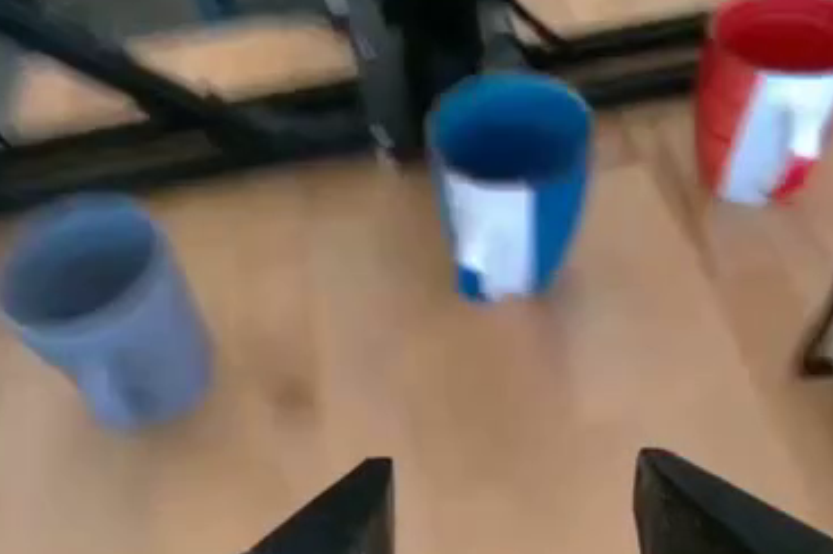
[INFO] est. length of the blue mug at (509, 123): 5 inches
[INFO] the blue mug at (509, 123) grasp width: 3 inches
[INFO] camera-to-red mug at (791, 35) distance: 17 inches
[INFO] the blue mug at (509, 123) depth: 16 inches
